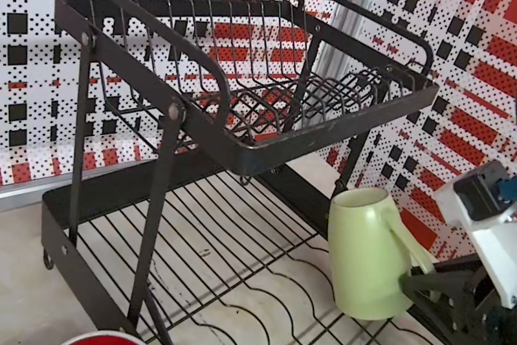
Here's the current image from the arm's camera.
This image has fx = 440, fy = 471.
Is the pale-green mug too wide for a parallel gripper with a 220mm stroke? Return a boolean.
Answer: False
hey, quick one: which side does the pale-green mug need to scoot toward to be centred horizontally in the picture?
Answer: Left
